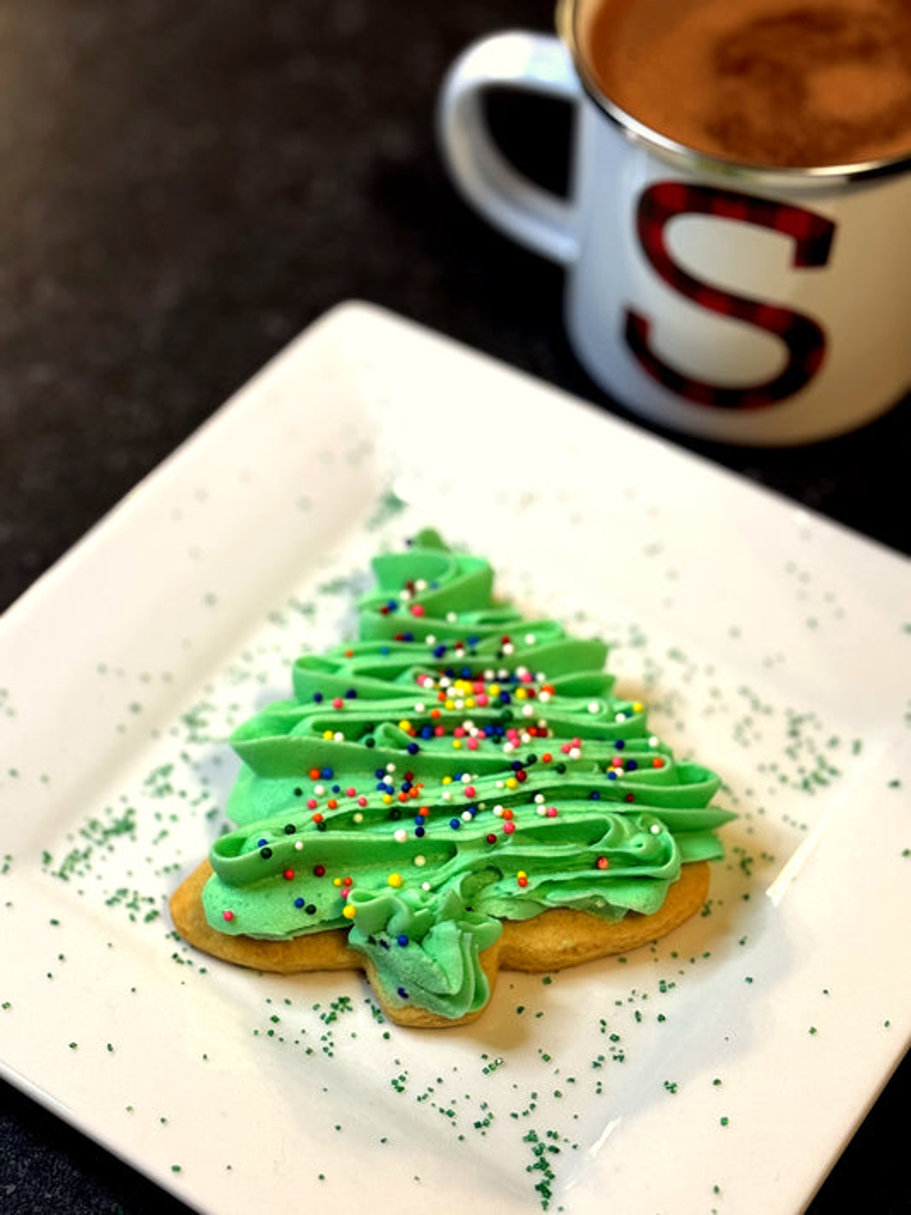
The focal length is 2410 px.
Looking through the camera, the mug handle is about 55.7 cm away.
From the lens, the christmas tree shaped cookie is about 46.1 cm away.
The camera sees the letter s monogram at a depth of 50.3 cm.
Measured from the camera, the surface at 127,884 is 46.4 cm away.
